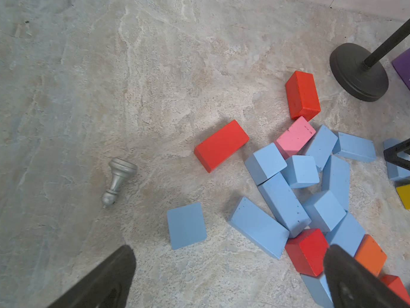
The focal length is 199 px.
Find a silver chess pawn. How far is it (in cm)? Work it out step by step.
Pixel: (117, 179)
Endpoints: (116, 199), (124, 160)
Size in pixels = √((124 - 116)² + (199 - 160)²) = 40 px
Real size ≈ 3.5 cm
Depth = focal length × real size / size in pixels = 199 × 3.5 / 40 = 17.4 cm
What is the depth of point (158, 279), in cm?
16.8
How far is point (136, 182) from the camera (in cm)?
19.2
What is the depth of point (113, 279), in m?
0.077
